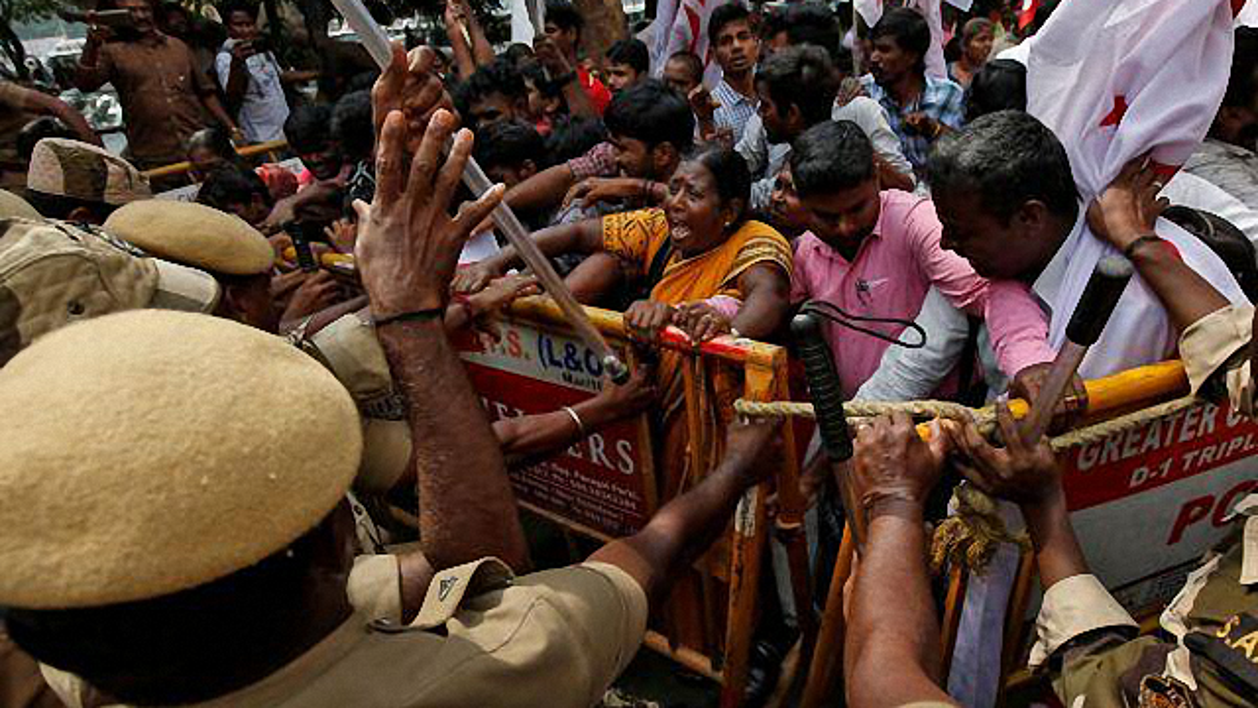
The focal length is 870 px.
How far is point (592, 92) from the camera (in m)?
6.453
